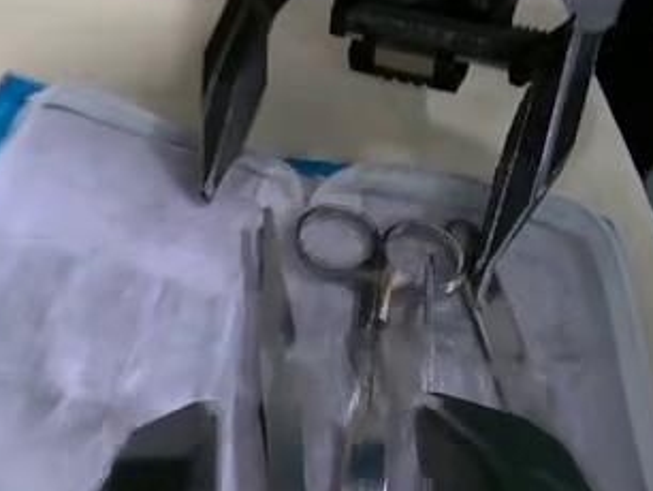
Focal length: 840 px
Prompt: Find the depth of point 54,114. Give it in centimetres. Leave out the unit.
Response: 24.0

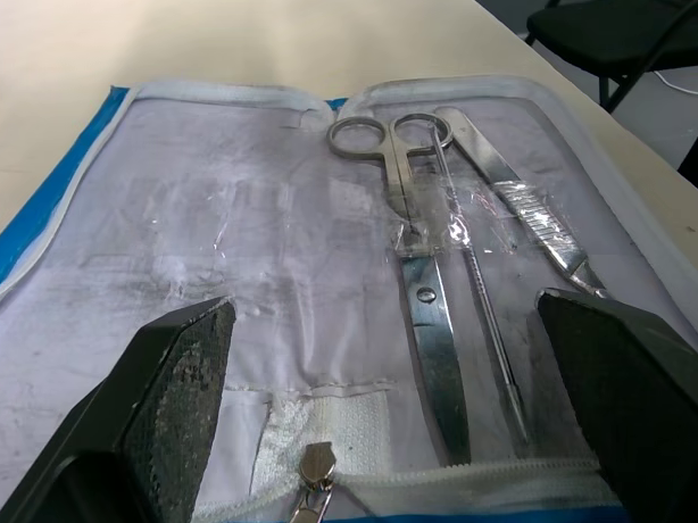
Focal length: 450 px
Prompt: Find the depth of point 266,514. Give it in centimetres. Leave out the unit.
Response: 8.1

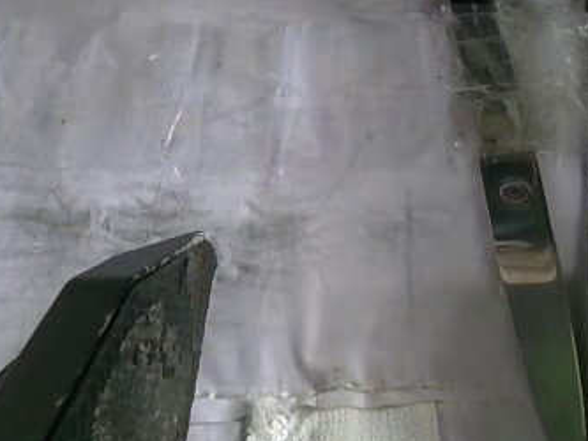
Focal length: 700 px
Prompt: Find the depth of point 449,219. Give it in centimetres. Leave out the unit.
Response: 10.7

